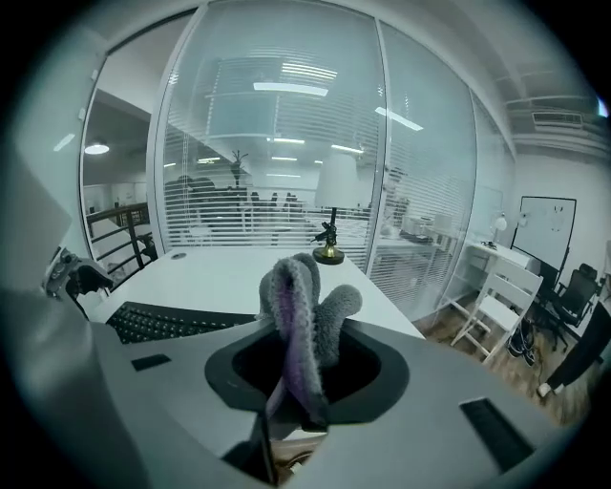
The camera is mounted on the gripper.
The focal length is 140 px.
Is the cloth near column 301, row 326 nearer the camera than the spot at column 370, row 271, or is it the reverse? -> The cloth near column 301, row 326.
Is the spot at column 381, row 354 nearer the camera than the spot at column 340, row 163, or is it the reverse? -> The spot at column 381, row 354.
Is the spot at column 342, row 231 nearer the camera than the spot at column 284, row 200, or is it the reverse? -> The spot at column 284, row 200.
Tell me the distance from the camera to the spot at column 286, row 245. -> Around 66.9 centimetres.
